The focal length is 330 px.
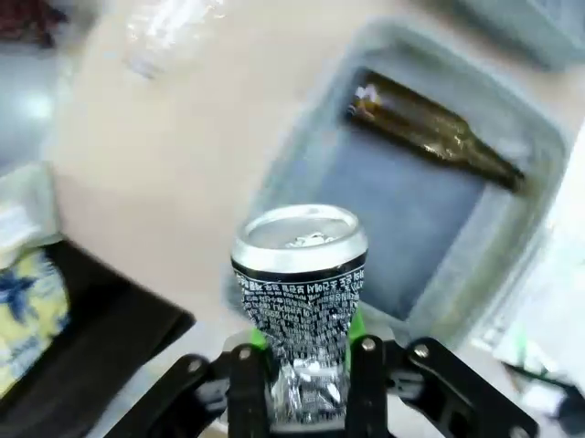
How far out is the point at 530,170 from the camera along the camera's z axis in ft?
0.883

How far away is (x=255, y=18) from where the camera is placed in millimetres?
298

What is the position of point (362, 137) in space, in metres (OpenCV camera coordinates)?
(0.067, -0.084, 0.308)

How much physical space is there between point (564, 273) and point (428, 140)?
1.346 feet

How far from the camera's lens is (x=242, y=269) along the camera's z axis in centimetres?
10.6

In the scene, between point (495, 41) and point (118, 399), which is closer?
point (495, 41)

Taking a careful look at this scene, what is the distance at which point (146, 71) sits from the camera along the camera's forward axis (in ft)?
1.071

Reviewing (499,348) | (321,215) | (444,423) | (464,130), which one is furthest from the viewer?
(499,348)

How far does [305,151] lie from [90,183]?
27.8cm

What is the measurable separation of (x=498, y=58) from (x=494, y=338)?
17.60 inches

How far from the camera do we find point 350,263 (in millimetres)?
101

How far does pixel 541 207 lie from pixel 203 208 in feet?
1.110

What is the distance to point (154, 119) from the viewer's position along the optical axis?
338mm

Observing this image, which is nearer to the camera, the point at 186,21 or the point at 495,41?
the point at 495,41

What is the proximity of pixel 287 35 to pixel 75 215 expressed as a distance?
0.353 m

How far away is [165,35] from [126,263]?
28.3 cm

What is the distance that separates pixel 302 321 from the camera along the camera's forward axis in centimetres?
10.4

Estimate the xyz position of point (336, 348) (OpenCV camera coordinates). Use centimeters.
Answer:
(1.5, 4.3, 10.9)

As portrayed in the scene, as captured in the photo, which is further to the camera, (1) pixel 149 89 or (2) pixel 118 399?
(2) pixel 118 399

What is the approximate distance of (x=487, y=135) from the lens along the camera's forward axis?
28.3 centimetres

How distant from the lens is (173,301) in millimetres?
389

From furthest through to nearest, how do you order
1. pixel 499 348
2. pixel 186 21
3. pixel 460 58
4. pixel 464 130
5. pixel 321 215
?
1. pixel 499 348
2. pixel 186 21
3. pixel 464 130
4. pixel 460 58
5. pixel 321 215

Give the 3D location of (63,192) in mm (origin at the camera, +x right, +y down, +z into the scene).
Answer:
(-316, -44, 380)
